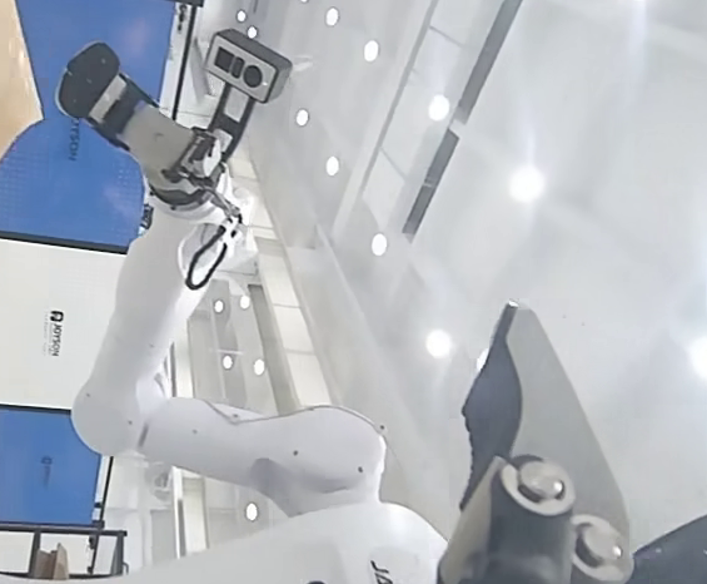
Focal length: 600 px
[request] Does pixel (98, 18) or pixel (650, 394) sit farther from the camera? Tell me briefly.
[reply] That's pixel (650, 394).
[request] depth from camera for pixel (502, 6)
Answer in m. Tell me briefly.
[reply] 5.16 meters or so.
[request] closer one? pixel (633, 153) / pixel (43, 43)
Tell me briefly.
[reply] Pixel (43, 43) is in front.
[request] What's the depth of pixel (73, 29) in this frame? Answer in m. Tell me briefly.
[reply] It's about 2.61 meters away.
